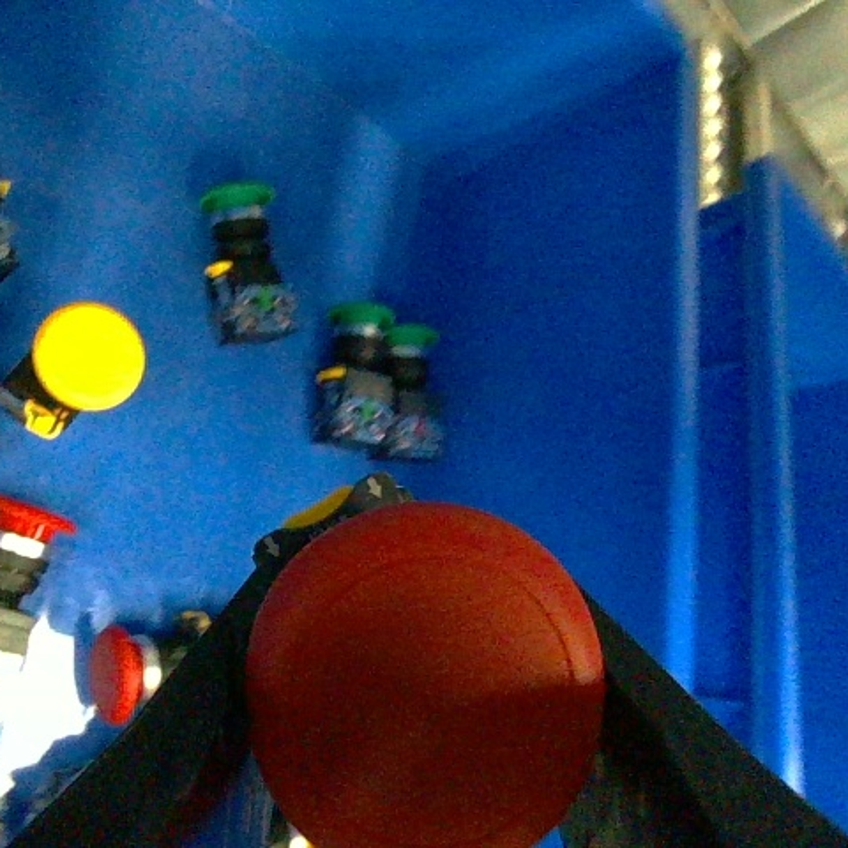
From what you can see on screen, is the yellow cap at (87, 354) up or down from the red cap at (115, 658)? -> up
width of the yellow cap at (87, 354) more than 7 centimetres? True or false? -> false
